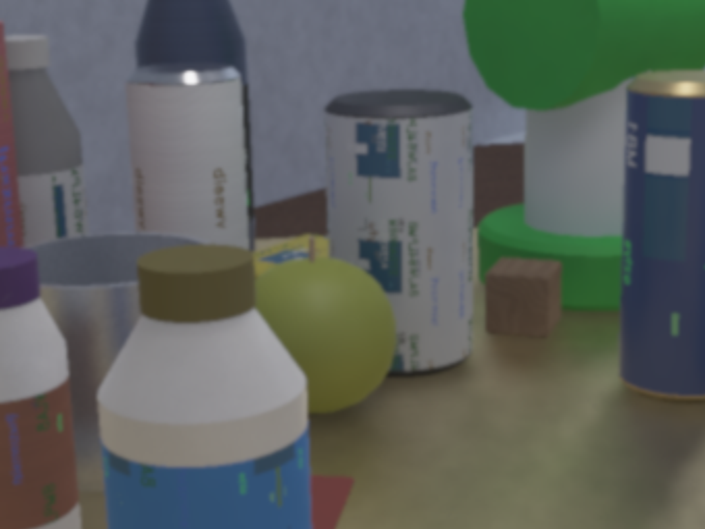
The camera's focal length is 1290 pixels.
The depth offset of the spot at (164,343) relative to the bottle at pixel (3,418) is -2.8 in.
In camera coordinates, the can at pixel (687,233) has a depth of 20.2 in.
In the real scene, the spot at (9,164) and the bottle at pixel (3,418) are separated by 7.4 in, point to point.
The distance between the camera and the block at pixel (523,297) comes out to 24.5 in.
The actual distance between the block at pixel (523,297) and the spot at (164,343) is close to 12.9 in.
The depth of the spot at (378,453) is 19.5 in.
